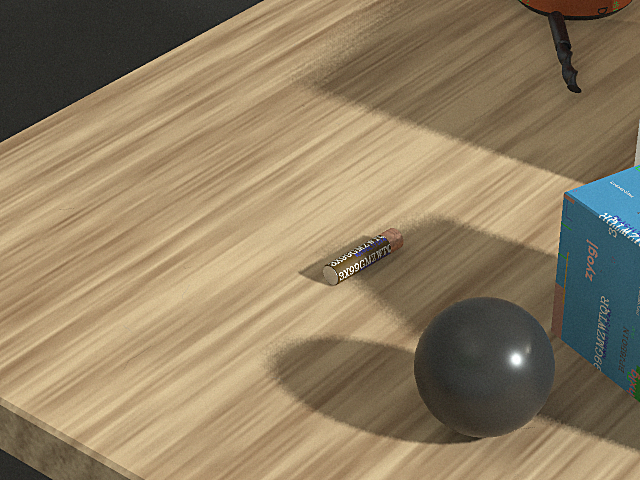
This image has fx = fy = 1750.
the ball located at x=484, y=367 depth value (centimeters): 67.6
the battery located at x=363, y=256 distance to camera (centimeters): 80.4
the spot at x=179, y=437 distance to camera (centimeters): 71.1
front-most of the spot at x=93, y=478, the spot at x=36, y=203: spot at x=93, y=478
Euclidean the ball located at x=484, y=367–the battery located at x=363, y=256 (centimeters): 14.1
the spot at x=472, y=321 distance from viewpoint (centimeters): 68.4
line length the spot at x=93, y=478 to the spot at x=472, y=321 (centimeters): 16.7
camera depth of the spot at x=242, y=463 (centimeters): 69.8
